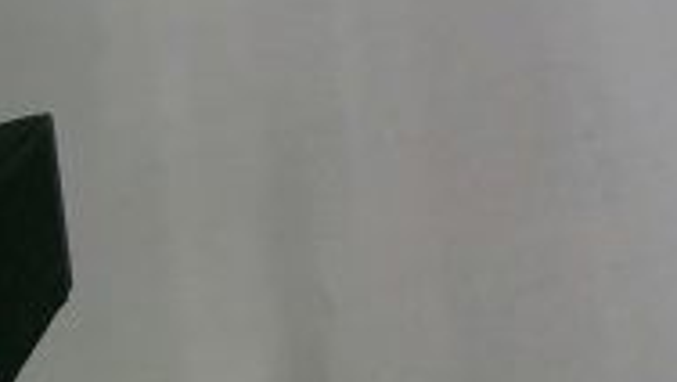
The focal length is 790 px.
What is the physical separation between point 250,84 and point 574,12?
0.340 feet

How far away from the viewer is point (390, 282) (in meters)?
0.229

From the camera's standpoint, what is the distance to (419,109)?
23.3 centimetres

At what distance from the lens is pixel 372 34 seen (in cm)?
23.3

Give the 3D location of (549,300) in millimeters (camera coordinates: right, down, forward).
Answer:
(62, 32, 233)

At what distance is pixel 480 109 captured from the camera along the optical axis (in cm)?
23.5

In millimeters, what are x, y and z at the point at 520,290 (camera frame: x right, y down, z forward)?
(53, 28, 233)

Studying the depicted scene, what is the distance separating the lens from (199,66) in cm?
22.8

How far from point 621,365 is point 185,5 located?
166 millimetres

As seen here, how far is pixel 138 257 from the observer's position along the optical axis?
22.3cm

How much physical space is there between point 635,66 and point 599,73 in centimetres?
1.2

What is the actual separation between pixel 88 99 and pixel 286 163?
0.060 metres

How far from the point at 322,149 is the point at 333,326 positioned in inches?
1.97

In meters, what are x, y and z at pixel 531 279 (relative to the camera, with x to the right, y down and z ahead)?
(0.057, 0.025, 0.233)

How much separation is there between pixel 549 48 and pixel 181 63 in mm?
112

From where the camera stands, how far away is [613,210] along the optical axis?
23.7 cm

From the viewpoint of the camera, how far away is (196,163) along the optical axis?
8.89 inches

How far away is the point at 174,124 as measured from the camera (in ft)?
0.741
